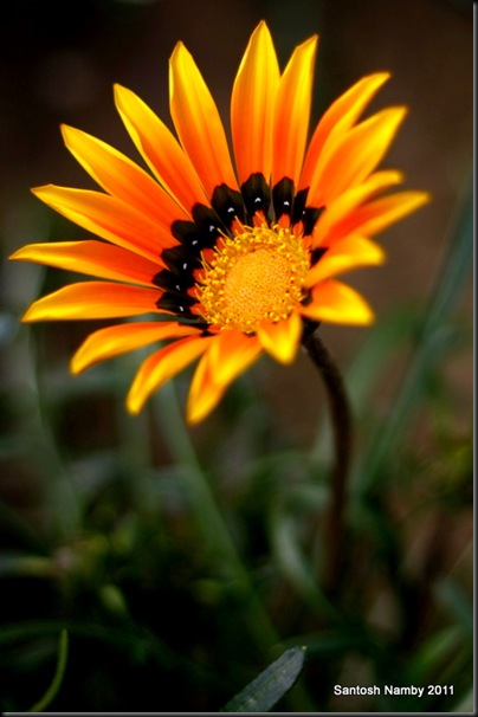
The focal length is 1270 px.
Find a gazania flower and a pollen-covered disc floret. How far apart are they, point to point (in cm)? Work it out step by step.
Gazania flower: at (226, 221), depth ≈ 22.2 cm
Pollen-covered disc floret: at (253, 278), depth ≈ 21.9 cm
Offset in the image plane ≈ 1.1 cm
Depth offset = 22.2 - 21.9 = 0.3 cm
Total distance = √(offset in the image plane² + depth offset²) = √(1.1² + 0.3²) = 1.1 cm
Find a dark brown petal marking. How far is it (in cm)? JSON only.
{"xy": [256, 195], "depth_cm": 21.7}
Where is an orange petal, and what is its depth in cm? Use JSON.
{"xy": [254, 105], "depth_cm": 20.7}
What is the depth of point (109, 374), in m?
0.302
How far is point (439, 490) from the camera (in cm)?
29.2
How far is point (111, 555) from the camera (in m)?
0.280
